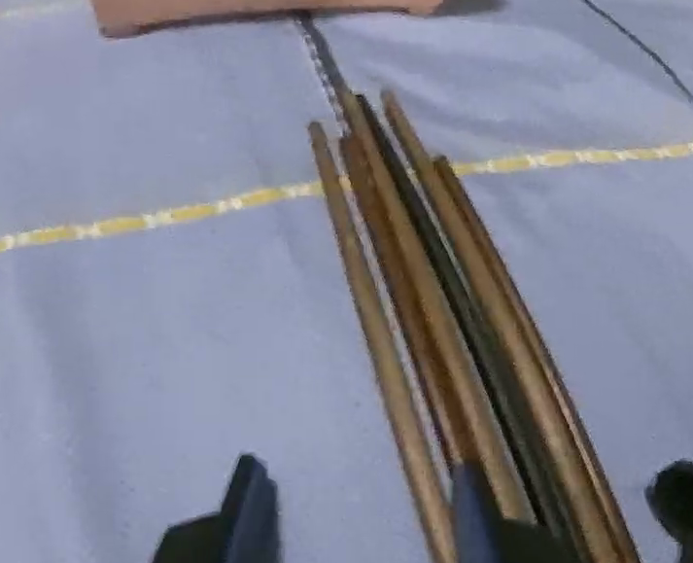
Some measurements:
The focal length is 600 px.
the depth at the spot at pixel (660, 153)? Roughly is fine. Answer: About 0.21 m
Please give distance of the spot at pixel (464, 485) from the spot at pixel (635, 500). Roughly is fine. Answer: About 0.05 m
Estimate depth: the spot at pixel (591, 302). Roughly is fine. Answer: About 0.16 m
